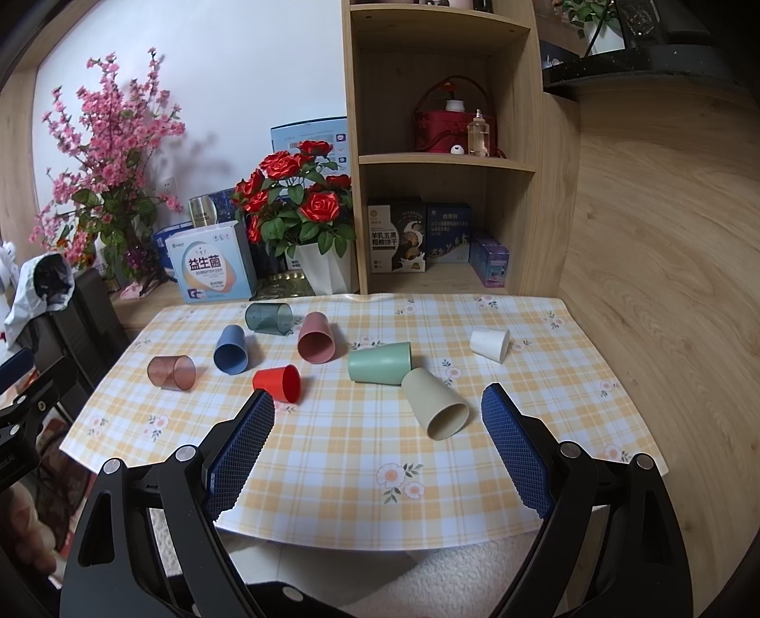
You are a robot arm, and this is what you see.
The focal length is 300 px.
In a left-right flipped copy of this picture, which side would the small white cup near x=490, y=343 be on relative to the red cup near x=277, y=383, right or left? Answer in JSON.
=> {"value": "left"}
If the blue cup near x=232, y=350 tows the small white cup near x=490, y=343 behind it, which way is the pair heading in the image, left or right? Answer in JSON.
=> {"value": "left"}
For a person standing where the camera is and facing the same way, which hand, left or right, is farther from the blue cup near x=232, y=350? Answer in JSON.
=> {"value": "right"}
